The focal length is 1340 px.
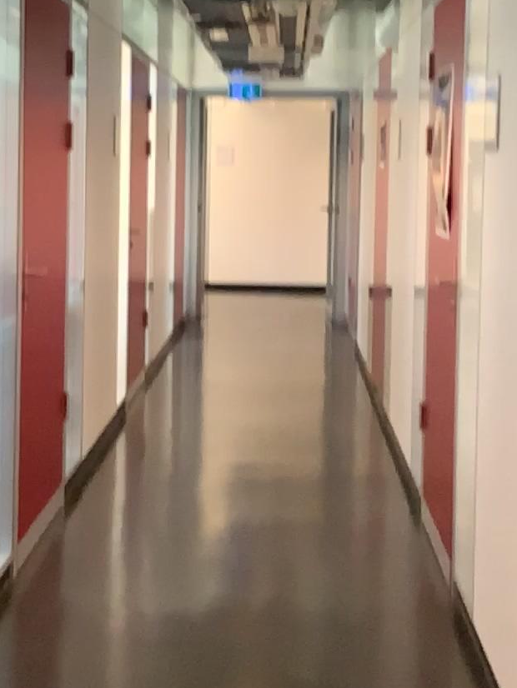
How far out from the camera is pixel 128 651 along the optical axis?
4.19 meters

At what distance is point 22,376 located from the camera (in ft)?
15.3

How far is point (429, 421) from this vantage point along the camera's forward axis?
4.85m

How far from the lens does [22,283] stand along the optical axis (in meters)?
4.61

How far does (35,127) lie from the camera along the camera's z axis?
4667mm

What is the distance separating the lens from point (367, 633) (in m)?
4.46

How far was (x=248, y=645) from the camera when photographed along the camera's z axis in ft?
14.1

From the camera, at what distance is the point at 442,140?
4.69 m

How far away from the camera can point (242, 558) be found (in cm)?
499
